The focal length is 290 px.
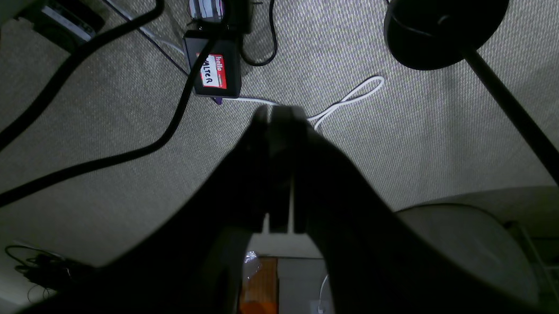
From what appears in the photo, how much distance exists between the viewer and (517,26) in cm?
56.5

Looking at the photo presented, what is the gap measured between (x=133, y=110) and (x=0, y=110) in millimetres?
357

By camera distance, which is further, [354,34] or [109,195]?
[109,195]

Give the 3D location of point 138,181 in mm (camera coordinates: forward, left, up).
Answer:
(980, 470, -81)

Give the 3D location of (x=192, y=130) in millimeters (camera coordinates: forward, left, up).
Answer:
(810, 240, 74)

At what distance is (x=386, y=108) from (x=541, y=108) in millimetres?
393

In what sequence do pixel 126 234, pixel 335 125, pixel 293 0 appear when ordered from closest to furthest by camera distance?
1. pixel 293 0
2. pixel 335 125
3. pixel 126 234

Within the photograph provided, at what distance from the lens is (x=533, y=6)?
1.755ft

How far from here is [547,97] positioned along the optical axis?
68.9 cm

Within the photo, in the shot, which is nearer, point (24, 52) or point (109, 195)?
point (24, 52)

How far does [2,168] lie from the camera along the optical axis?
3.099ft

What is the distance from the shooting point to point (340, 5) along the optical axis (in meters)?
0.56

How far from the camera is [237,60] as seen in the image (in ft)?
1.89

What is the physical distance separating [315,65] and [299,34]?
0.269ft

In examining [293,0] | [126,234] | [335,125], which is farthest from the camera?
[126,234]

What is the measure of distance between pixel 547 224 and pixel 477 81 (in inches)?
37.30

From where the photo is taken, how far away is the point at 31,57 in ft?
2.15

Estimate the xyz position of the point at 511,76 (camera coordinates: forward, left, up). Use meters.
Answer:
(0.649, -0.532, 0.185)

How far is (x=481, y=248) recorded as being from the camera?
37.98 inches

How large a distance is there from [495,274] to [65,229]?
161.9 centimetres

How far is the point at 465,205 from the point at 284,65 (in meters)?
0.88

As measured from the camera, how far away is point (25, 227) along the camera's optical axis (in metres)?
1.22

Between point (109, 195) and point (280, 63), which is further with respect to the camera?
point (109, 195)
